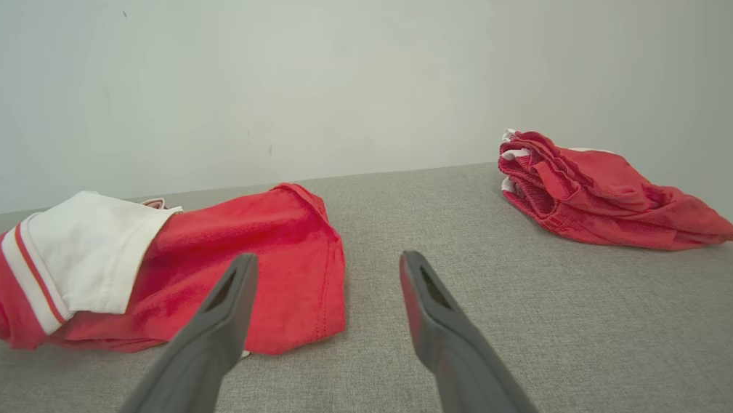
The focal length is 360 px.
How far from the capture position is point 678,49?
1.955 feet

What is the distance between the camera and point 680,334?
212 millimetres

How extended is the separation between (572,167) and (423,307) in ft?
0.87

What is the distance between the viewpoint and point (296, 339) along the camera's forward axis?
203mm

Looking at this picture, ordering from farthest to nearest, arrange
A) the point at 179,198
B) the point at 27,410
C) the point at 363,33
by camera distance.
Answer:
the point at 363,33, the point at 179,198, the point at 27,410

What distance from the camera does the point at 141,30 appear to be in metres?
0.57

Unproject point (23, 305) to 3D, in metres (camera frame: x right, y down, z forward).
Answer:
(-0.207, 0.058, 0.186)

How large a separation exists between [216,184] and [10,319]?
20.00 inches

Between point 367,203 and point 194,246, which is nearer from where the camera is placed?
point 194,246

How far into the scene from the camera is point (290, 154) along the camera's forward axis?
25.60 inches

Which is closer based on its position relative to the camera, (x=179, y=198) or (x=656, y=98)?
(x=179, y=198)

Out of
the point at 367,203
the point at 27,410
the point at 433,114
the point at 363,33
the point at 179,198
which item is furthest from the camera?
the point at 433,114

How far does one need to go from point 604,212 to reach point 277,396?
0.28 meters

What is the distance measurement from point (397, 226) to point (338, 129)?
0.35 metres

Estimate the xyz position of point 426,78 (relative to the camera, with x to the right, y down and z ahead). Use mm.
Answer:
(95, -206, 608)

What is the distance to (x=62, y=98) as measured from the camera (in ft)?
1.97

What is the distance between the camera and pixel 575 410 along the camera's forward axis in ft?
0.57

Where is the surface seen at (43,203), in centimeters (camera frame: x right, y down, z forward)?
(-66.8, -1.2, 67.3)

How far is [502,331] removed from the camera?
21.9 cm

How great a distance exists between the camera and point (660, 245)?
280mm

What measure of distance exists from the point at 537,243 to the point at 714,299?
0.12 metres

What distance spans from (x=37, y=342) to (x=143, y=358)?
6.0 cm
